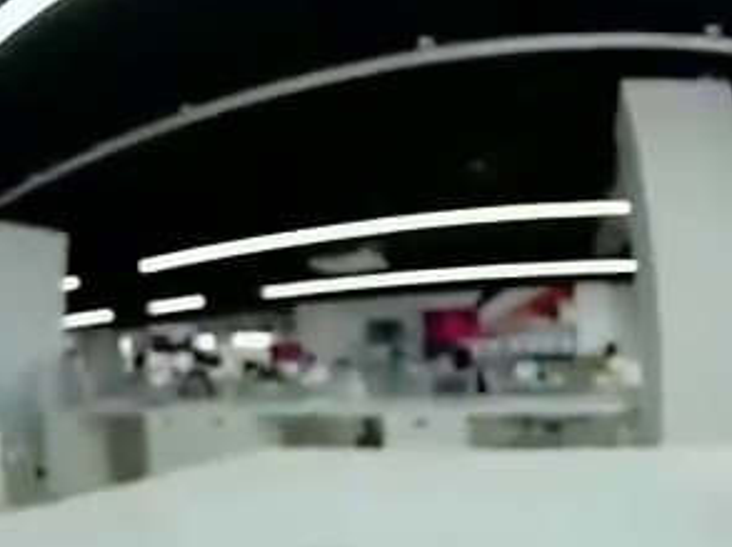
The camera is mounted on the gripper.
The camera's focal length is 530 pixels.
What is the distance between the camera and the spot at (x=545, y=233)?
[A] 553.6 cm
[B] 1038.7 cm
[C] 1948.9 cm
[A] 553.6 cm
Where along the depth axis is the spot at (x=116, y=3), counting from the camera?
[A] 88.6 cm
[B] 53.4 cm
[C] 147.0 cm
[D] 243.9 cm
[D] 243.9 cm
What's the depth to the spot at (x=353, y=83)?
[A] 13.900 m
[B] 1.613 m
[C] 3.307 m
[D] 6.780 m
[C] 3.307 m
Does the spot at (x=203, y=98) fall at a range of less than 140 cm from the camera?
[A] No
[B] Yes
[A] No
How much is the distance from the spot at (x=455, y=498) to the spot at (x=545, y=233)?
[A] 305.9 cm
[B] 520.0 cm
[B] 520.0 cm
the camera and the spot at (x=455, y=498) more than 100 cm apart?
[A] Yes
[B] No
[B] No
